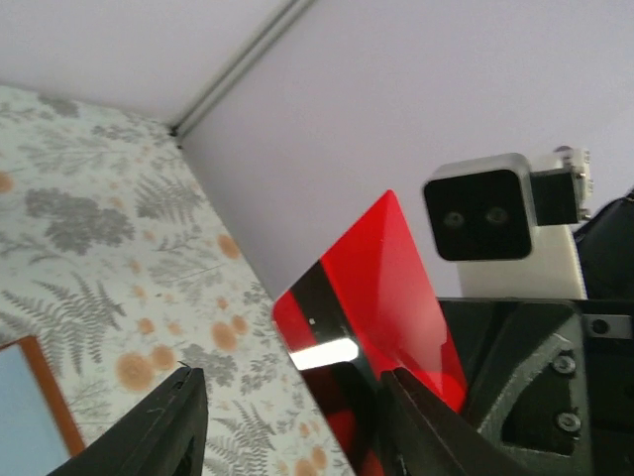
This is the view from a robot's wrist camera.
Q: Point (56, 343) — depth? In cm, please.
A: Estimated at 36.7cm.
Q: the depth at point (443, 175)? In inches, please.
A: 7.8in, roughly.
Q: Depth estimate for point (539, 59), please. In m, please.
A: About 0.591m from the camera.
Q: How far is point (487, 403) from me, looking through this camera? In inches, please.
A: Close to 5.2in.
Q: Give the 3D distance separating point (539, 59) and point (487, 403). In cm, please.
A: I get 59.4cm.
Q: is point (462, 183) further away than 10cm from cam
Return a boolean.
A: True
